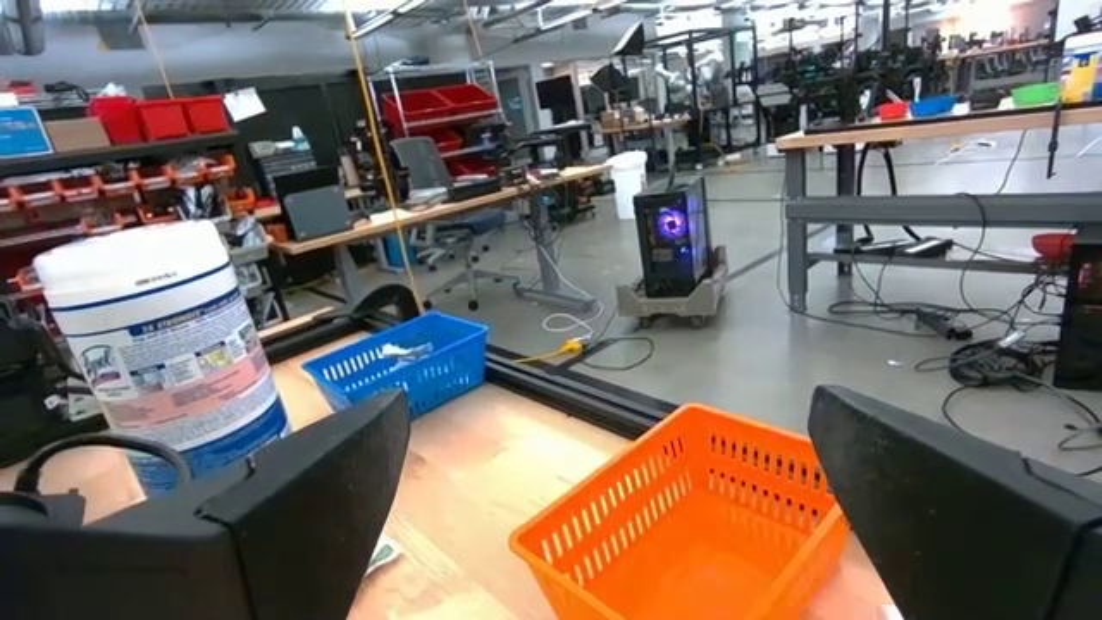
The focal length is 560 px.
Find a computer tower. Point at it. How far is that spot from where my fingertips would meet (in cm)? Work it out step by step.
Where the fingertips would meet: pixel (609, 407), depth ~ 10.9 cm
Computer tower: pixel (672, 207), depth ~ 237.5 cm
Ahead = object depth - fingertip depth = 237.5 - 10.9 = 226.6 cm
Right of the fingertips ~ 49.0 cm
Down from the fingertips ~ -46.8 cm
Distance = sqrt(ahead**2 + right**2 + down**2) = sqrt(226.6**2 + 49.0**2 + (-46.8)**2) = 236.5 cm
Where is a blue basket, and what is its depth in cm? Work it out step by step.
Location: (353, 372)
Edges: (330, 403), (487, 337)
Apparent span = sqrt((487 - 330)**2 + (403 - 337)**2) = 170 px
Real span ~ 15.5 cm
Distance = focal length * real span / apparent span = 560 * 15.5 / 170 = 51.1 cm
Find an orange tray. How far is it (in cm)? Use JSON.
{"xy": [698, 533], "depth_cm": 32.2}
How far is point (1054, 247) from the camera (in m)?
2.010
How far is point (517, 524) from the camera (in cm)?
35.3
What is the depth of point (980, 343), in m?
1.933
